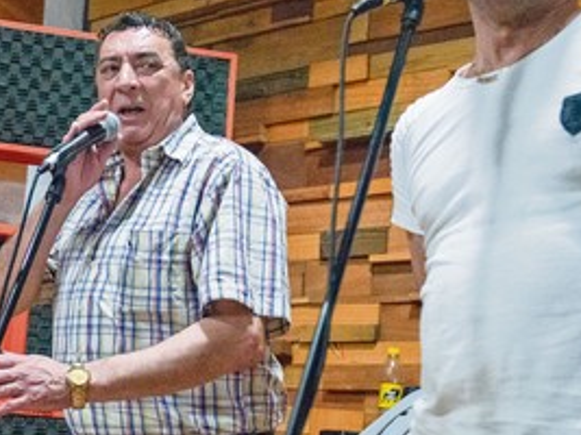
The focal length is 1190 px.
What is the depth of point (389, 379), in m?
3.37
